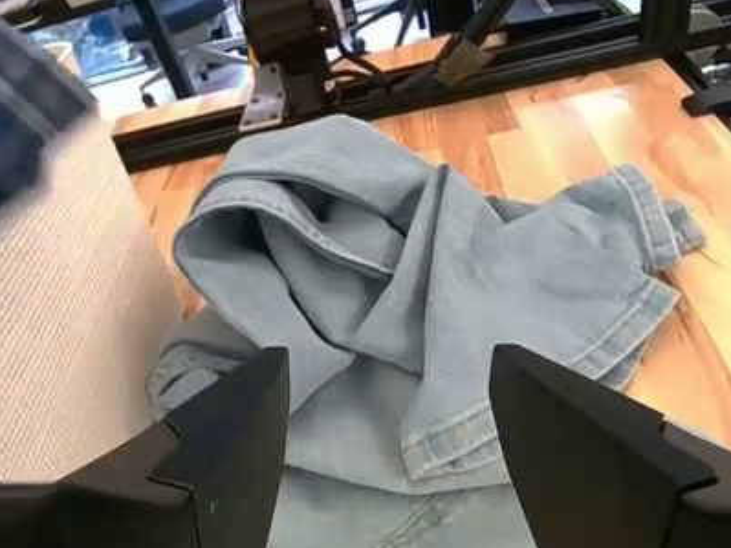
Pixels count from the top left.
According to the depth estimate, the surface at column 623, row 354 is 34.8 centimetres from the camera.
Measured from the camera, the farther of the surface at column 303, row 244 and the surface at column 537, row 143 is the surface at column 537, row 143.
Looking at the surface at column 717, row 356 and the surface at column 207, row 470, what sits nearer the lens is the surface at column 207, row 470.
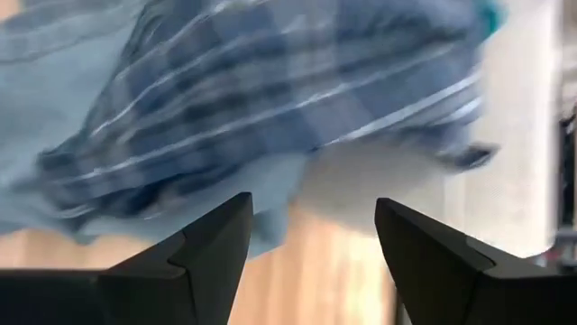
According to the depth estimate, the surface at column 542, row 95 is 41.9 centimetres from the camera.
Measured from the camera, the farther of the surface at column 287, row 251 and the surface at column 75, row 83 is the surface at column 287, row 251.
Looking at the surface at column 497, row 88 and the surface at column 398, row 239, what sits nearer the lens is the surface at column 398, row 239.
